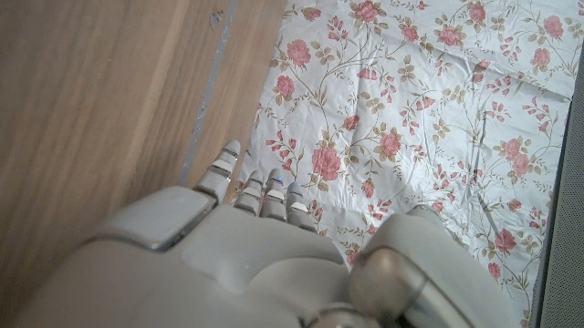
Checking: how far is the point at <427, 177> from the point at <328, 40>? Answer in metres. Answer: My estimate is 0.427 metres.
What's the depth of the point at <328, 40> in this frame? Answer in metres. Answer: That's 0.532 metres.
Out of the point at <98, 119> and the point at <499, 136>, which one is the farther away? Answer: The point at <499, 136> is deeper.
